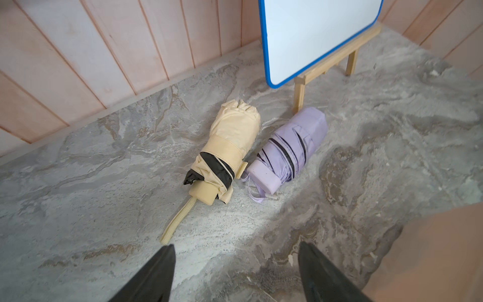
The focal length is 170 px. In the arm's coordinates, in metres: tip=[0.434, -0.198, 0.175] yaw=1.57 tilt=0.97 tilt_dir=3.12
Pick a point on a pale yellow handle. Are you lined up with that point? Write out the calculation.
Pale yellow handle: at (185, 210)
Where the gripper would land, going straight down: (233, 252)
Gap right in the image ≈ -0.070 m
Gap up in the image ≈ 0.050 m
Image right, in the arm's axes = (cos(yaw), sin(yaw)) = (cos(1.57), sin(1.57)) = (0.001, 1.000)
Image up, in the arm's axes = (-sin(yaw), cos(yaw)) = (-1.000, 0.001)
Move = gap right * image right + gap up * image up = -0.070 * (0.001, 1.000) + 0.050 * (-1.000, 0.001) = (-0.050, -0.070) m
New position = tip + move = (0.434, -0.198) + (-0.050, -0.070) = (0.384, -0.268) m
Distance to move = sqrt((-0.050)^2 + (-0.070)^2) = 0.086 m
Lined up (within 0.02 m)? 0.086 >= 0.02, so no
